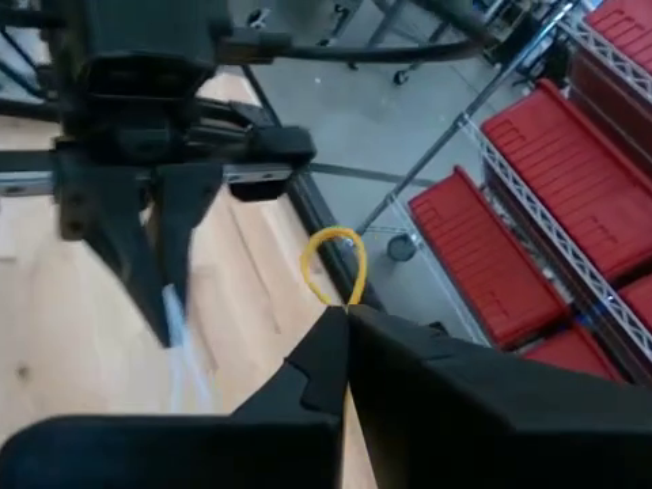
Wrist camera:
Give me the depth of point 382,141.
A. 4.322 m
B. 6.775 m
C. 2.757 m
C. 2.757 m
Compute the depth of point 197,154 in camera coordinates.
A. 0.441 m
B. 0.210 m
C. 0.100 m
B. 0.210 m
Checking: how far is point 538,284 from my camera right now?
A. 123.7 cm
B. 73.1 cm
A. 123.7 cm
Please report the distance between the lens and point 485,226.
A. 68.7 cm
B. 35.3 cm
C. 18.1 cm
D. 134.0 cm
D. 134.0 cm
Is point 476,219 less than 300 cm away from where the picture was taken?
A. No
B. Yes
B. Yes
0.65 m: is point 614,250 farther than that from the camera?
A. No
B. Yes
B. Yes
